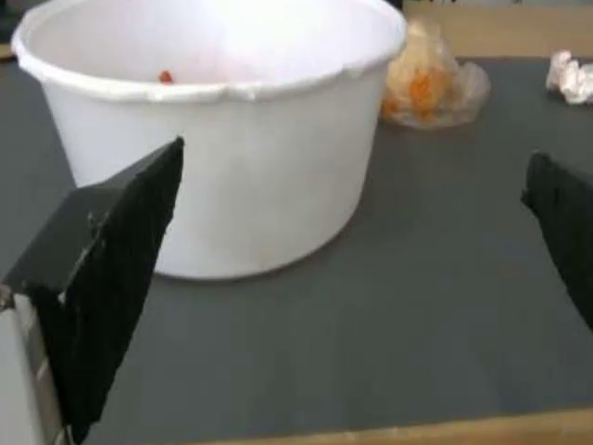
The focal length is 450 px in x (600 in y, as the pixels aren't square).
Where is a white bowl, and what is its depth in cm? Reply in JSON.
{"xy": [278, 57], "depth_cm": 37.4}
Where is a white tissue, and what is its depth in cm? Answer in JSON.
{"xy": [586, 83], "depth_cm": 44.0}
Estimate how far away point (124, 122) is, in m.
0.199
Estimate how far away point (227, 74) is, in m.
0.384
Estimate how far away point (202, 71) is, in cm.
37.9
